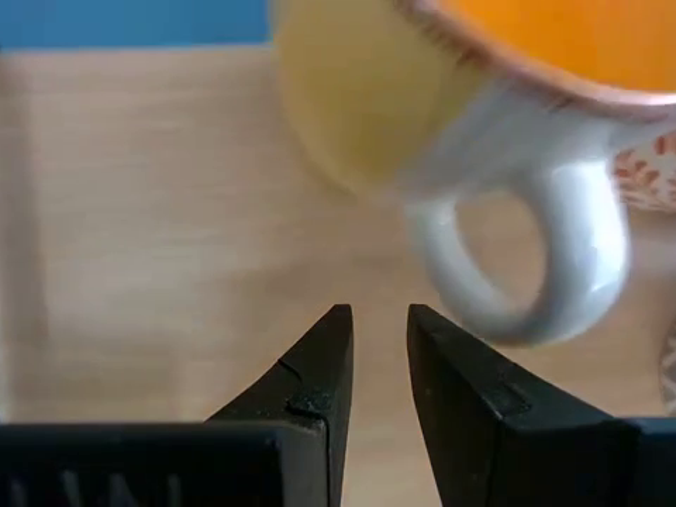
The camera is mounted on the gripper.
What is the depth value of point (204, 88), in meters? Just the number.
Answer:
0.147
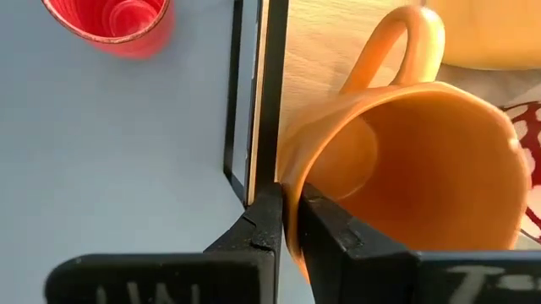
What is the depth value of point (201, 230), in meters? Just the number.
Answer:
0.326
